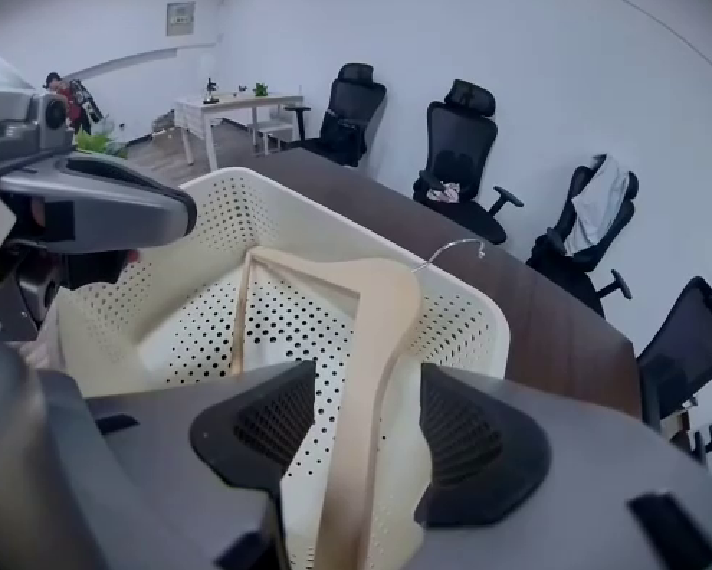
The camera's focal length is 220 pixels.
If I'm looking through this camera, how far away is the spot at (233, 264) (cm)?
Approximately 32.7 centimeters.
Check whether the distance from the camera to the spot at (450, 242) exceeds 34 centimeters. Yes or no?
Yes.
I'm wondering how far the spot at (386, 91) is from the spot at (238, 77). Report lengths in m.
Approximately 2.794 meters.
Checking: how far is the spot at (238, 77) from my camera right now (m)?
Approximately 2.258 meters.
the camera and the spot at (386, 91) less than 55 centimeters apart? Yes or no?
No.
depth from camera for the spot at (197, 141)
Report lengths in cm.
Approximately 250.5 centimeters.
